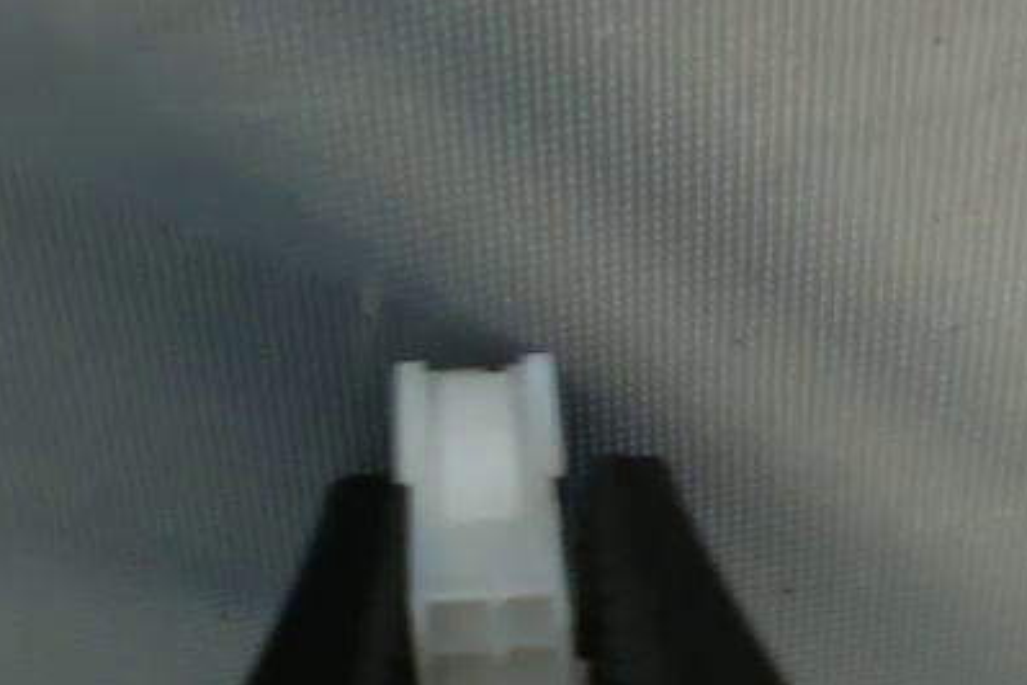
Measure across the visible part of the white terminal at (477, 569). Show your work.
Actual size: about 1.0 cm
Endpoints: (411, 575), (562, 562)
Apparent size = sqrt((562 - 411)^2 + (575 - 562)^2) = 152 px
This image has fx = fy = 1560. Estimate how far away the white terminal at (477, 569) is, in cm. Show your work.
Depth = focal length * actual size / apparent size = 1560 * 1.0 / 152 = 10.3 cm
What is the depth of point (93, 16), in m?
0.106
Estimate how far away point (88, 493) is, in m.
0.124
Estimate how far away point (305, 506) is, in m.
0.124
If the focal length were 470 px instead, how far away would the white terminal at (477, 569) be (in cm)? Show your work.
Depth = focal length * actual size / apparent size = 470 * 1.0 / 152 = 3.1 cm
